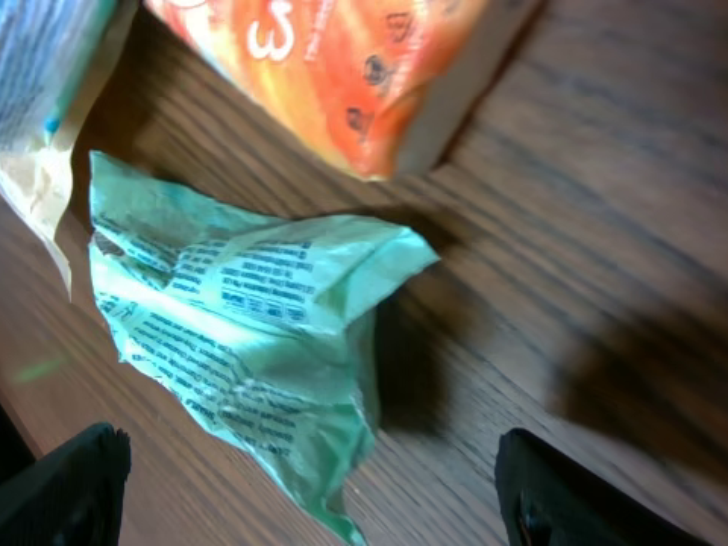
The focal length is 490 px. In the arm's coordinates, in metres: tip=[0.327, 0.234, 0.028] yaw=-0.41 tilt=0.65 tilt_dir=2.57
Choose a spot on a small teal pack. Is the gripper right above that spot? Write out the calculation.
Small teal pack: at (3, 50)
Spot straight below the gripper: (412, 372)
Offset right in the image ≈ -0.079 m
Offset up in the image ≈ 0.075 m
Image right, in the arm's axes = (cos(yaw), sin(yaw)) = (cos(-0.41), sin(-0.41)) = (0.917, -0.399)
Image up, in the arm's axes = (-sin(yaw), cos(yaw)) = (0.399, 0.917)
Move = offset right × image right + offset up × image up = -0.079 × (0.917, -0.399) + 0.075 × (0.399, 0.917) = (-0.043, 0.100) m
New position = tip + move = (0.327, 0.234) + (-0.043, 0.100) = (0.284, 0.334) m
Distance to move = √((-0.043)² + 0.100²) = 0.109 m
Lined up (within 0.02 m)? 0.109 ≥ 0.02, so no
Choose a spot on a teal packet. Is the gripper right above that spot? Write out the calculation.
Teal packet: at (240, 293)
Spot straight below the gripper: (412, 372)
Offset right in the image ≈ -0.031 m
Offset up in the image ≈ 0.021 m
Image right, in the arm's axes = (cos(yaw), sin(yaw)) = (cos(-0.41), sin(-0.41)) = (0.917, -0.399)
Image up, in the arm's axes = (-sin(yaw), cos(yaw)) = (0.399, 0.917)
Move = offset right × image right + offset up × image up = -0.031 × (0.917, -0.399) + 0.021 × (0.399, 0.917) = (-0.020, 0.032) m
New position = tip + move = (0.327, 0.234) + (-0.020, 0.032) = (0.307, 0.266) m
Distance to move = √((-0.020)² + 0.032²) = 0.038 m
Lined up (within 0.02 m)? 0.038 ≥ 0.02, so no
